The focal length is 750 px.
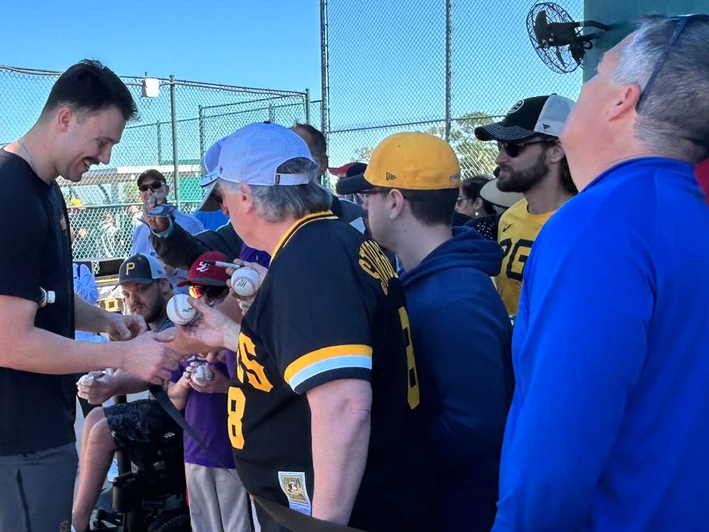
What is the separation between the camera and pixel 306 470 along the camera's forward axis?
1.82 metres

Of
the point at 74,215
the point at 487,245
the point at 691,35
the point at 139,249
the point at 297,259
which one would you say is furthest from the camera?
the point at 74,215

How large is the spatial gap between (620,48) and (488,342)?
3.13 ft

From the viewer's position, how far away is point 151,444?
4.13 m

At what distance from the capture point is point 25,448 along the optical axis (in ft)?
8.18

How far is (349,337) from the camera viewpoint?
168 centimetres

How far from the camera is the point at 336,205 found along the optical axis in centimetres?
386

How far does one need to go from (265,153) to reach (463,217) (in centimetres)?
355

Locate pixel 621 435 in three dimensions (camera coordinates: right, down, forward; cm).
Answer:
(42, 27, 118)

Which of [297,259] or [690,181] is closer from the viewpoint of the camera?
[690,181]

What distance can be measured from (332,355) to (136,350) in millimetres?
1085

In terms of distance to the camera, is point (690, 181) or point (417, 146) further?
point (417, 146)

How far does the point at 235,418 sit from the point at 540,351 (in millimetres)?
1039

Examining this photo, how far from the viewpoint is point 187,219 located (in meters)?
5.55

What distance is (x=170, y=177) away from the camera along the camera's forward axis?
11150 mm

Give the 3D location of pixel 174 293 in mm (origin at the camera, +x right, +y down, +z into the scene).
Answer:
(-1063, 163, 4495)

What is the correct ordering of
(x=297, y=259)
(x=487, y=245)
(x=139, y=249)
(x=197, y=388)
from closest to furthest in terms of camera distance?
(x=297, y=259) < (x=487, y=245) < (x=197, y=388) < (x=139, y=249)

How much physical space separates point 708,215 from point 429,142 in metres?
1.29

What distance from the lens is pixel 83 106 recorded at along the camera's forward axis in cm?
262

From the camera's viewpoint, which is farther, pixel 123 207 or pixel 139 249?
pixel 123 207

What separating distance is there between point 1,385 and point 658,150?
84.7 inches

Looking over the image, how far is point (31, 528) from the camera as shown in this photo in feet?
8.24

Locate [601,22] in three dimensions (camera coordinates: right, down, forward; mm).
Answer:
(1863, -1837, 5593)
